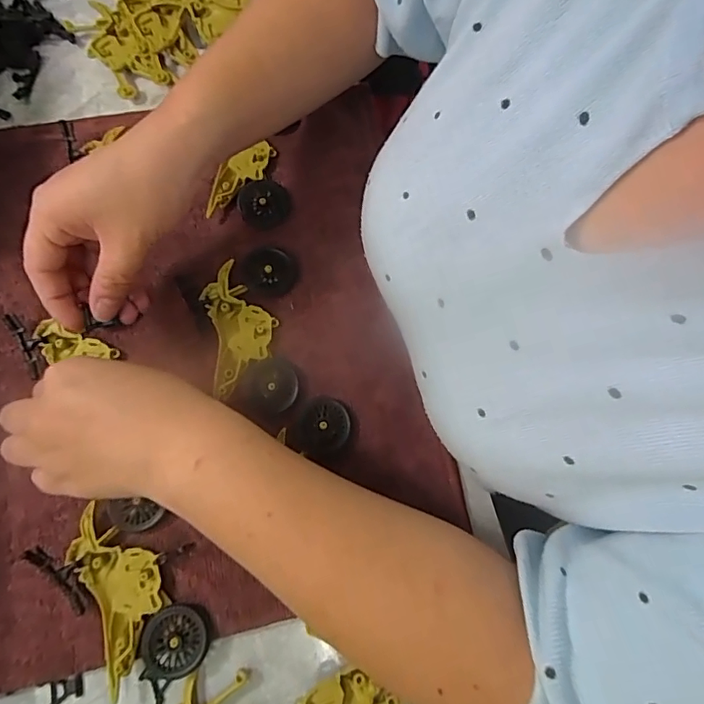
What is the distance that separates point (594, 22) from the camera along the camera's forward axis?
0.167m

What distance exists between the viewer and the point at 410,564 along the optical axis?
0.241 m

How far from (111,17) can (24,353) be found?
0.971 feet

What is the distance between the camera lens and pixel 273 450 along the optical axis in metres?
0.261

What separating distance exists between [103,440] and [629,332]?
0.816 ft

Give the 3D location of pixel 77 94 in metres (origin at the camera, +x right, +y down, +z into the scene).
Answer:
(-0.235, -0.223, 0.425)

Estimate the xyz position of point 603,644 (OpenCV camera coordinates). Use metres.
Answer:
(0.101, 0.116, 0.204)

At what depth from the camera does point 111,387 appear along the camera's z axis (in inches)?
10.64

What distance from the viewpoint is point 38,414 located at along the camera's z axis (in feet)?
0.918

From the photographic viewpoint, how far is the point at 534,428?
22.7 centimetres

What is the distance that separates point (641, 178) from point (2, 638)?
419 millimetres

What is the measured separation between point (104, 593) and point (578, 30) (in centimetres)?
38.9

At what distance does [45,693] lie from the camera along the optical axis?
1.090 feet

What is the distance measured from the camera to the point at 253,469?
25.2 centimetres

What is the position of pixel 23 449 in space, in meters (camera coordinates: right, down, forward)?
(-0.179, 0.051, 0.294)

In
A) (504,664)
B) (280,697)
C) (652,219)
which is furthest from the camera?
(280,697)

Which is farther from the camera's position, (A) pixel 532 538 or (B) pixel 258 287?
(B) pixel 258 287

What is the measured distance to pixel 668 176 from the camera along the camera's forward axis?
161 millimetres

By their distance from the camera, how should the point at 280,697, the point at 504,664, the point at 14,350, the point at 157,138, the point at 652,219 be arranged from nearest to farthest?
the point at 652,219, the point at 504,664, the point at 157,138, the point at 280,697, the point at 14,350

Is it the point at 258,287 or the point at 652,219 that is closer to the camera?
the point at 652,219

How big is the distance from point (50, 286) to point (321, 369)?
0.557 ft

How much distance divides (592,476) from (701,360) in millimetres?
74

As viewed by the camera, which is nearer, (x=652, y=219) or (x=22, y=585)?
(x=652, y=219)
